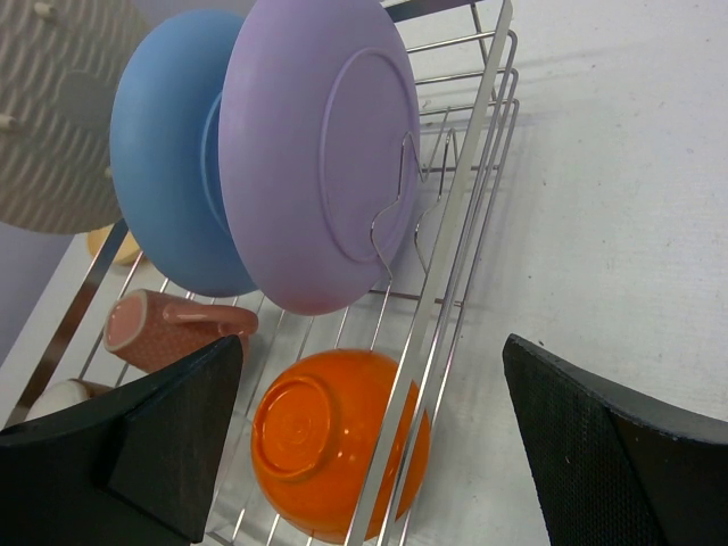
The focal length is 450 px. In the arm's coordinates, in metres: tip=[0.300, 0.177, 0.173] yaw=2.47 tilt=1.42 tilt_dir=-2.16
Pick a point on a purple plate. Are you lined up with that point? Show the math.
Purple plate: at (320, 107)
Spot straight below the gripper: (500, 425)
Offset right in the picture ≈ -0.020 m
Offset up in the picture ≈ 0.114 m
Picture right, in the arm's axes = (cos(yaw), sin(yaw)) = (cos(2.47), sin(2.47)) = (-0.783, 0.622)
Picture up, in the arm's axes = (-sin(yaw), cos(yaw)) = (-0.622, -0.783)
Move = offset right · picture right + offset up · picture up = -0.020 · (-0.783, 0.622) + 0.114 · (-0.622, -0.783) = (-0.055, -0.102) m
Goal = tip + move = (0.300, 0.177) + (-0.055, -0.102) = (0.245, 0.075) m
Distance to move = √((-0.055)² + (-0.102)²) = 0.116 m
Lined up (within 0.02 m)? 0.116 ≥ 0.02, so no
